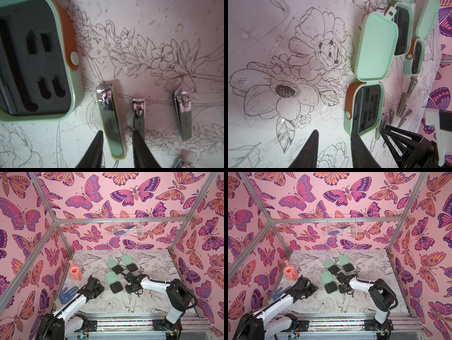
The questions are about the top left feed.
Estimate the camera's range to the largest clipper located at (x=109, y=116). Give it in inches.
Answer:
3.7 inches
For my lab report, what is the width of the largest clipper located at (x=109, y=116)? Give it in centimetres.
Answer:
1.7 centimetres
